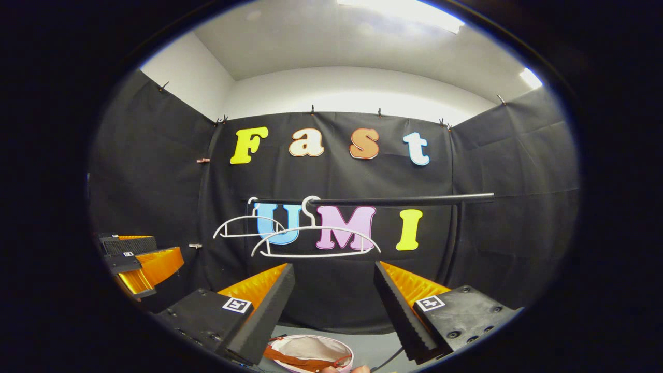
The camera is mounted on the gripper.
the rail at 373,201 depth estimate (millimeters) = 338
